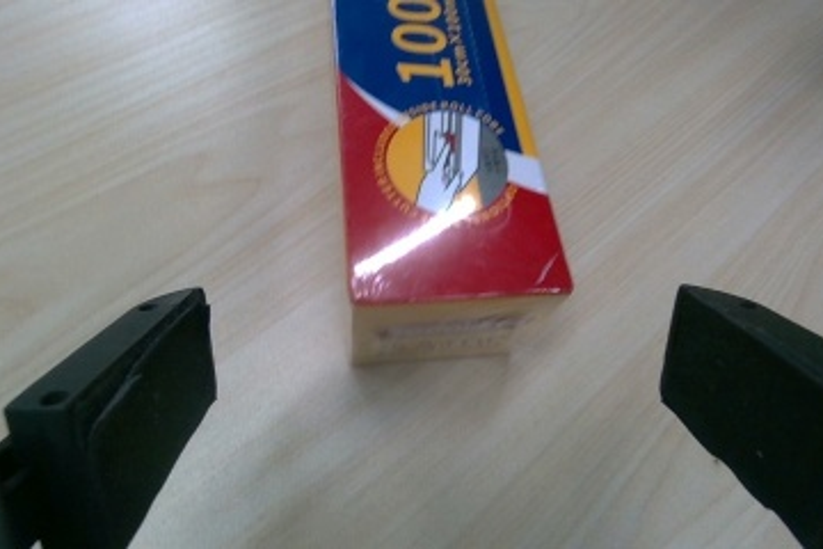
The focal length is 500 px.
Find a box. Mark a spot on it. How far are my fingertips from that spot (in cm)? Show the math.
Where the fingertips would meet: at (431, 307), depth ≈ 11.4 cm
Box: at (458, 261), depth ≈ 11.5 cm
Ahead = object depth − fingertip depth = 11.5 − 11.4 = 0.1 cm
Right of the fingertips ≈ 0.6 cm
Down from the fingertips ≈ -1.0 cm
Total distance = √(ahead² + right² + down²) = √(0.1² + 0.6² + (-1.0)²) = 1.2 cm
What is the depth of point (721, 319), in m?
0.08
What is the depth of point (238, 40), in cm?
20.6
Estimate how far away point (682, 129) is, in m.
0.21
